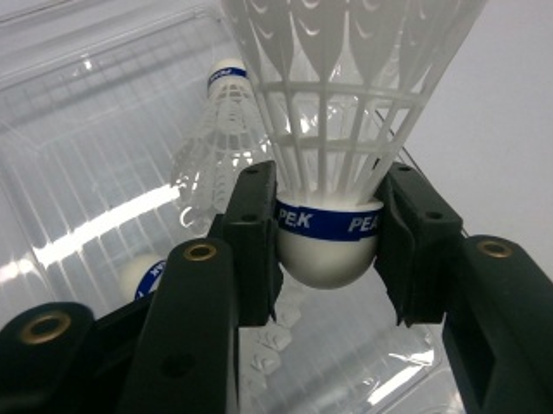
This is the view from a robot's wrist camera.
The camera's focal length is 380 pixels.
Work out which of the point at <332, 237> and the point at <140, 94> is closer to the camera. point at <332, 237>
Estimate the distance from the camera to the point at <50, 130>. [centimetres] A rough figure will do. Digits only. 21
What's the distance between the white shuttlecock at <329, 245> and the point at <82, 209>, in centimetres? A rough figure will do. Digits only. 16
